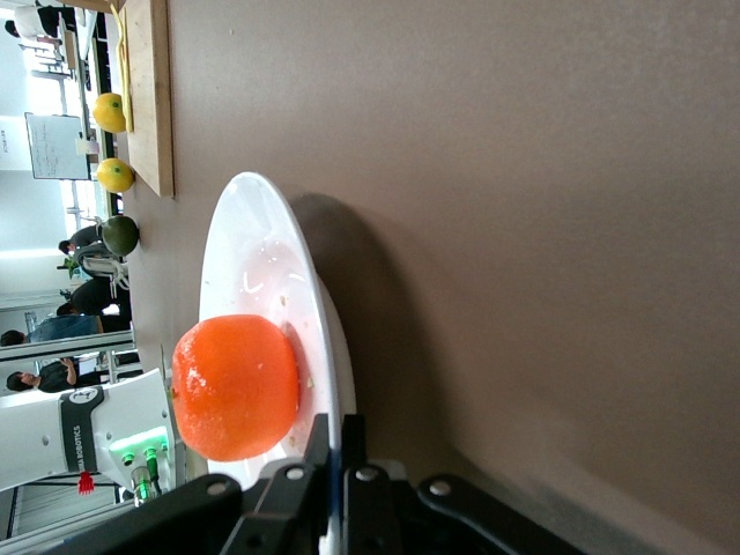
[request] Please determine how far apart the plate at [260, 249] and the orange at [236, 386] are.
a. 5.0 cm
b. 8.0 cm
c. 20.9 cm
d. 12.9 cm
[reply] b. 8.0 cm
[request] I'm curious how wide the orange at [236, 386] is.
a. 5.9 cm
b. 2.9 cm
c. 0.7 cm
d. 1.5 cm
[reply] a. 5.9 cm
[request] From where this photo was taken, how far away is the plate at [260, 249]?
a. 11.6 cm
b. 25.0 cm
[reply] b. 25.0 cm
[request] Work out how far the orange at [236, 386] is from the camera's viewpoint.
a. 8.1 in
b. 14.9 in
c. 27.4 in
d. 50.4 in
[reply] a. 8.1 in
